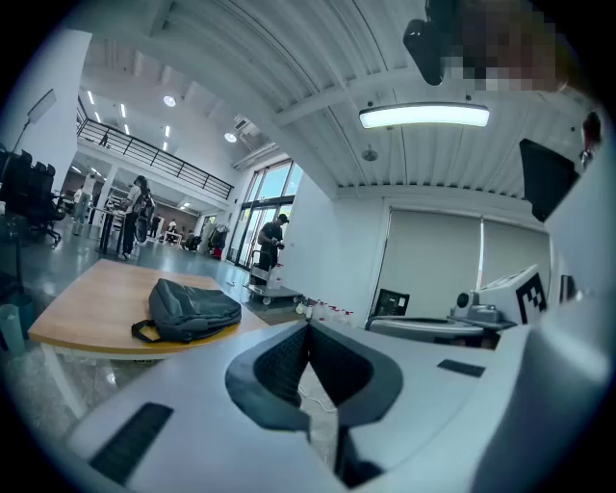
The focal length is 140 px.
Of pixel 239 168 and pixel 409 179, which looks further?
pixel 239 168

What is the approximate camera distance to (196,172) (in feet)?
16.401

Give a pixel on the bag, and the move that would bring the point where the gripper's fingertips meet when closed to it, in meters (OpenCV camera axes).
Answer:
(188, 310), offset (-0.515, 0.214, 0.385)

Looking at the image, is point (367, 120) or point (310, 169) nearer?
point (367, 120)

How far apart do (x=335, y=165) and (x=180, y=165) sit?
6393 mm

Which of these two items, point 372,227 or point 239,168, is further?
point 239,168

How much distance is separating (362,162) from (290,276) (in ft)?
9.031

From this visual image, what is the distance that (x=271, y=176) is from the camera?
5.337 metres

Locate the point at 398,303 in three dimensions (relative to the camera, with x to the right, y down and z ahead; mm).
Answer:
(1169, 694, 1572)

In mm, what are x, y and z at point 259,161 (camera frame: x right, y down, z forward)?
(-1947, -3674, 5383)

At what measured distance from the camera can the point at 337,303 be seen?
2604 mm

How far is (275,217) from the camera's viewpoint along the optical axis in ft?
15.182

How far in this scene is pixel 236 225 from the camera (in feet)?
19.300

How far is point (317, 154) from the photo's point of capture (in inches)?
83.81

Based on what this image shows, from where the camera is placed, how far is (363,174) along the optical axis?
233.3cm

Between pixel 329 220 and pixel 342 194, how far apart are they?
60.5 cm

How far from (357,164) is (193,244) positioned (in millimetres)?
7209

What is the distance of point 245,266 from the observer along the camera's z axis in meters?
4.975
